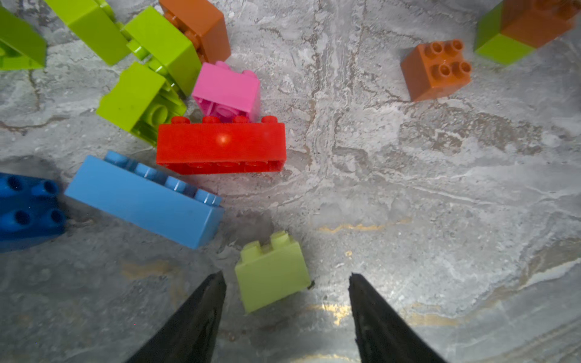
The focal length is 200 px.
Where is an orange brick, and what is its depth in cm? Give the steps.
Pixel: (436, 70)
Edges: (429, 43), (445, 96)
Apparent size = sqrt((445 - 429)**2 + (96 - 43)**2) = 55 px
Actual size ~ 3.8 cm
Distance = focal length * actual size / apparent size = 200 * 3.8 / 55 = 13.8 cm
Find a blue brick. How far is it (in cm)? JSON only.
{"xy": [116, 184], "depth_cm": 9.4}
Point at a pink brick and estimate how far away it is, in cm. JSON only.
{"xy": [227, 91], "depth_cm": 10.8}
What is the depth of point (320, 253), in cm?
12.9
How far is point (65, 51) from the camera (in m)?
0.134
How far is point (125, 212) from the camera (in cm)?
9.3
